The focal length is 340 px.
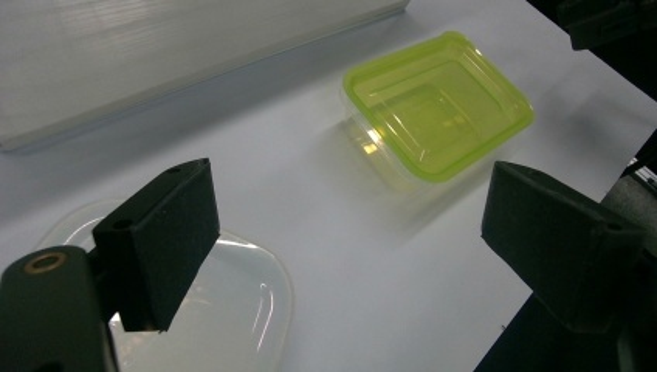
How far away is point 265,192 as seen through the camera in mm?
247

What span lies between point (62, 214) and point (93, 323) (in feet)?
0.67

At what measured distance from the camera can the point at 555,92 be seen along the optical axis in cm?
39.3

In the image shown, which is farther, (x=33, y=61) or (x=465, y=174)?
(x=465, y=174)

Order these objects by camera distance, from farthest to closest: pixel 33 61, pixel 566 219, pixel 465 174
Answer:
pixel 465 174, pixel 33 61, pixel 566 219

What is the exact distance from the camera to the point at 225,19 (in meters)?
0.30

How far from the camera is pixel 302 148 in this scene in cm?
27.3

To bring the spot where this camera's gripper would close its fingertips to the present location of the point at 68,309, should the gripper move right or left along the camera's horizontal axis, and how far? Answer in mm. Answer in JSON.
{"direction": "left", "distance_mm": 45}

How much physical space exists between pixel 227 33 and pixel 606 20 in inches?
12.08

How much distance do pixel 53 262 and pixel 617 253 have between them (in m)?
0.11

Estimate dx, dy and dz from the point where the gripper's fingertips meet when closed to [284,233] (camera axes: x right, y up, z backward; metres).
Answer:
(-0.036, -0.038, -0.129)

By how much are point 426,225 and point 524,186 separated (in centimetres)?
18.5

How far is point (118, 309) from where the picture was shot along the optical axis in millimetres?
70

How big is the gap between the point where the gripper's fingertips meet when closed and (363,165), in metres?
0.17

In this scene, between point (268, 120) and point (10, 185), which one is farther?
point (268, 120)

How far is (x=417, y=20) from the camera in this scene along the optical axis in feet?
1.29

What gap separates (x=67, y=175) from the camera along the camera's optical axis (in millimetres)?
217

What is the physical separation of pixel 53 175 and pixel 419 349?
0.26 m

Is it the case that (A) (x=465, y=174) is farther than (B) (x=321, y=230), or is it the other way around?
(A) (x=465, y=174)

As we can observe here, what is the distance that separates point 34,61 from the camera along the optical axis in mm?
235

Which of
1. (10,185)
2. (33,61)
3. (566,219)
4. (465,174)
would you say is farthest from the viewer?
(465,174)

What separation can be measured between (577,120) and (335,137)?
0.962 ft

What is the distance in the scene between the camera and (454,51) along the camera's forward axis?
307 mm

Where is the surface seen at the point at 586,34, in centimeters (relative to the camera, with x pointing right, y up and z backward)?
(21.0, 12.4, -27.2)

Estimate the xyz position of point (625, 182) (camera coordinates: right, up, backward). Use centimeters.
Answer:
(32.7, 0.5, -36.8)

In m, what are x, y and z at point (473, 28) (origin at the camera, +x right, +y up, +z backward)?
(0.179, 0.195, -0.413)

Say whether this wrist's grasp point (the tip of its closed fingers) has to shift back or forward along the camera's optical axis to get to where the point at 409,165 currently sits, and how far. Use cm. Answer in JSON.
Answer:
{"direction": "forward", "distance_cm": 12.1}
